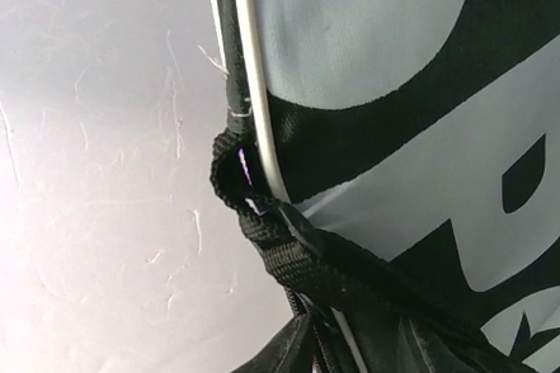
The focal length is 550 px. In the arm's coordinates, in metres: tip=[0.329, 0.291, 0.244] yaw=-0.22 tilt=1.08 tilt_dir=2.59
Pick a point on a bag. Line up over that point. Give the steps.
Bag: at (478, 86)
Going straight down, the gripper lands at: (452, 292)
Offset right in the image ≈ -0.004 m
Offset up in the image ≈ 0.060 m
Image right, in the arm's axes = (cos(yaw), sin(yaw)) = (cos(-0.22), sin(-0.22)) = (0.976, -0.218)
Image up, in the arm's axes = (-sin(yaw), cos(yaw)) = (0.218, 0.976)
Move = offset right × image right + offset up × image up = -0.004 × (0.976, -0.218) + 0.060 × (0.218, 0.976) = (0.009, 0.059) m
Goal = tip + move = (0.329, 0.291) + (0.009, 0.059) = (0.338, 0.350) m
Distance to move = √(0.009² + 0.059²) = 0.060 m
Lined up already (within 0.02 m)? 0.060 ≥ 0.02, so no
